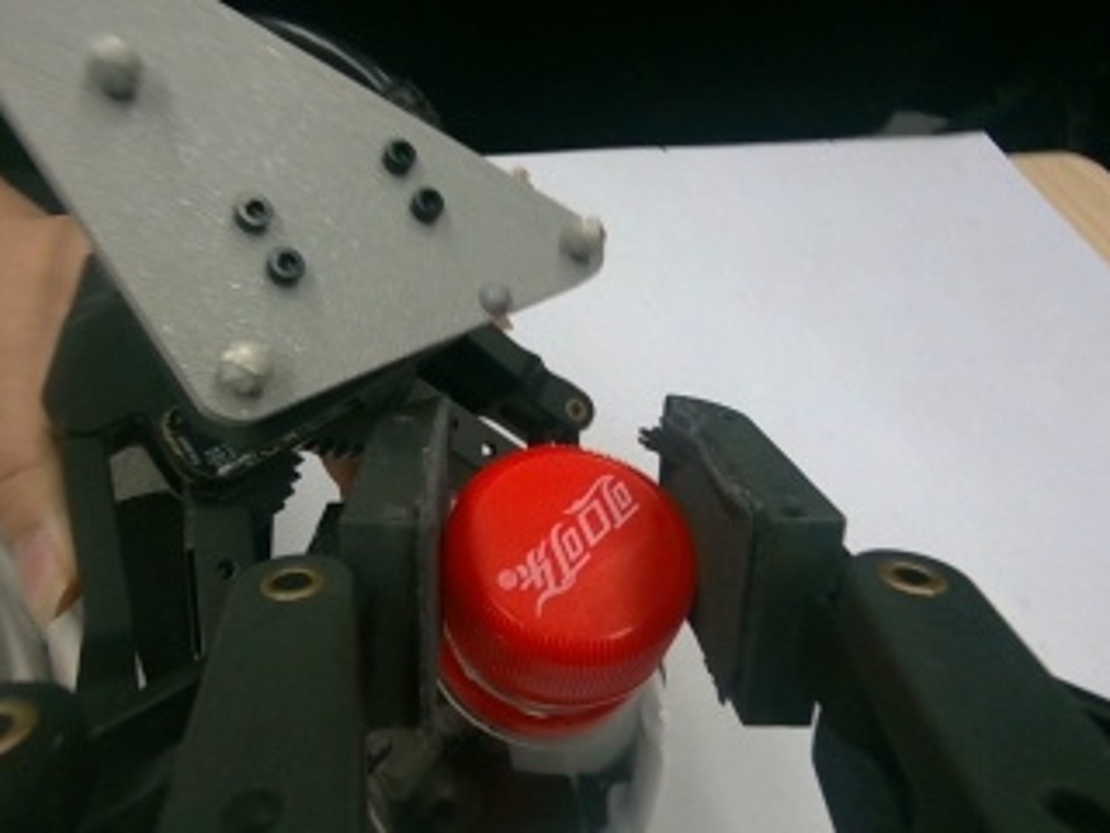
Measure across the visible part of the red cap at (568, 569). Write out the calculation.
Actual span ≈ 3.5 cm
Edge pixels: (568, 446), (568, 741)
Span in the image = 741 − 446 = 295 px
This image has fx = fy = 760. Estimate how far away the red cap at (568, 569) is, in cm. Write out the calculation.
Depth = focal length × actual span / span in the image = 760 × 3.5 / 295 = 9.0 cm
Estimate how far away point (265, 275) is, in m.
0.089
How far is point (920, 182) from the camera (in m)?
0.503
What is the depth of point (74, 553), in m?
0.124
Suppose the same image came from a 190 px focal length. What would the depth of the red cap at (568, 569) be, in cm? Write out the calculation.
Depth = focal length × actual span / span in the image = 190 × 3.5 / 295 = 2.3 cm
